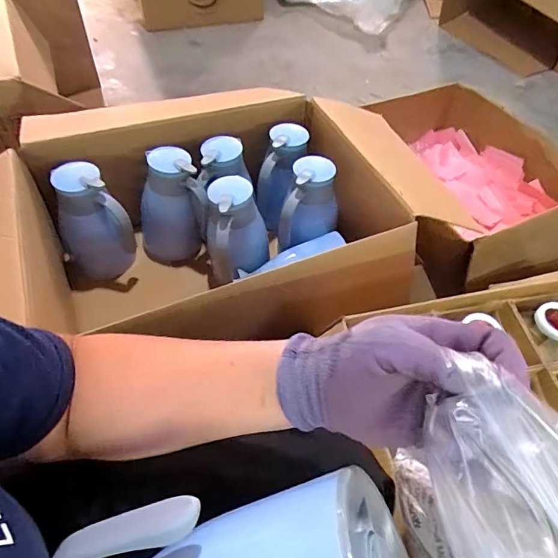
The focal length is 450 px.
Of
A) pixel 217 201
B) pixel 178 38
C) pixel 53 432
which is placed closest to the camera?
pixel 53 432

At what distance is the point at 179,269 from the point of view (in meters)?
1.068

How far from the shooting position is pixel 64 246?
1023mm

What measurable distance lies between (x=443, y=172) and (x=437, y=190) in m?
0.224

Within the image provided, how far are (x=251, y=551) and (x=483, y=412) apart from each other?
0.533 ft

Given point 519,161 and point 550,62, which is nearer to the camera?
point 519,161

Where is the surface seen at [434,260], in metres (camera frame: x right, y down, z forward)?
(0.373, -0.045, 1.076)

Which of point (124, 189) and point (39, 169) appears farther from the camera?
point (124, 189)

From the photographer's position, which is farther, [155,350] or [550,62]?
[550,62]

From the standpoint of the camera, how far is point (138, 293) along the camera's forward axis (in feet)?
3.418

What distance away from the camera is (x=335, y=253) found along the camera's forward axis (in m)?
0.744

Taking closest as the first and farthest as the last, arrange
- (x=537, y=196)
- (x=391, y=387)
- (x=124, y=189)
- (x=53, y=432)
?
(x=391, y=387)
(x=53, y=432)
(x=124, y=189)
(x=537, y=196)

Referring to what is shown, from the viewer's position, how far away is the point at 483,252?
107.7 cm

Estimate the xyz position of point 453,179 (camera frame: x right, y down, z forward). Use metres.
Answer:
(0.585, -0.333, 1.502)

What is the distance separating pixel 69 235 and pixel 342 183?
0.588 metres

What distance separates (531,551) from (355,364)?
0.412 feet

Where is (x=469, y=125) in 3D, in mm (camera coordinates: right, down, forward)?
(619, -499, 1457)

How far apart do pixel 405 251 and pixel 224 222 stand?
34.5 cm

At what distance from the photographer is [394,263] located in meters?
0.810

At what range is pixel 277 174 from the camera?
1.015 metres

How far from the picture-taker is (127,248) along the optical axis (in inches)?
38.83

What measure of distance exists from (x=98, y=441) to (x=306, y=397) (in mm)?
168

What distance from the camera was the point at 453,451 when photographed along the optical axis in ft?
0.776
